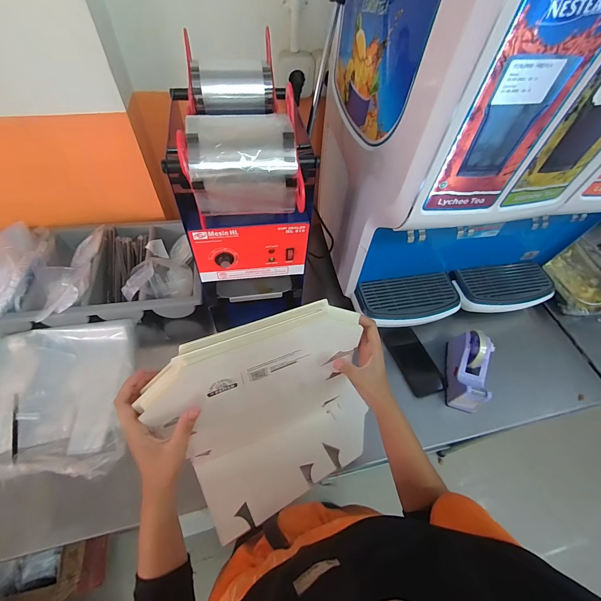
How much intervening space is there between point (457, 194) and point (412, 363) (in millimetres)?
437

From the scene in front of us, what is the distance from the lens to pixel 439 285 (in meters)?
0.777

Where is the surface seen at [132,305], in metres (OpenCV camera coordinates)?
(-0.412, 0.011, 0.758)

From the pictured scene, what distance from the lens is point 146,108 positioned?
0.752m

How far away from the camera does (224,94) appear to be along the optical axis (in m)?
0.574

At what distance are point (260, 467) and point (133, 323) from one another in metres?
0.446

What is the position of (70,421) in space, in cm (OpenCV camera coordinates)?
(-46.0, 24.2, 61.8)

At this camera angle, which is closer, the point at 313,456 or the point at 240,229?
the point at 240,229

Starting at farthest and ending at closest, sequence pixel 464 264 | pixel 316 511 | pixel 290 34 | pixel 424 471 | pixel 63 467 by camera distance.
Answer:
pixel 464 264, pixel 290 34, pixel 63 467, pixel 316 511, pixel 424 471

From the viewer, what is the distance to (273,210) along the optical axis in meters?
0.441

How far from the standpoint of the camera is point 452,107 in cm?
33.7

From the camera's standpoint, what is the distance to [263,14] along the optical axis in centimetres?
65.2

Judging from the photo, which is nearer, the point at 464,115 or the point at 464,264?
the point at 464,115

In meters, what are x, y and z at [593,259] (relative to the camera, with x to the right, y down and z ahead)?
(0.874, -0.122, 0.925)

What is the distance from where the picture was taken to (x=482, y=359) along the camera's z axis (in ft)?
2.198

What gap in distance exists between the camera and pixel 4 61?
1.808 feet

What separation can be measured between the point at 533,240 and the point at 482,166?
1.847ft

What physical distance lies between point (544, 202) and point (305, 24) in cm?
61.1

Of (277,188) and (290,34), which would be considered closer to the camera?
(277,188)

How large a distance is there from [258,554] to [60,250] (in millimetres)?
800

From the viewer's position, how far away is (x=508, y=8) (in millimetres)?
268

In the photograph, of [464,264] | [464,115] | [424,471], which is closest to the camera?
[464,115]

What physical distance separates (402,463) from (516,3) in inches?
20.45
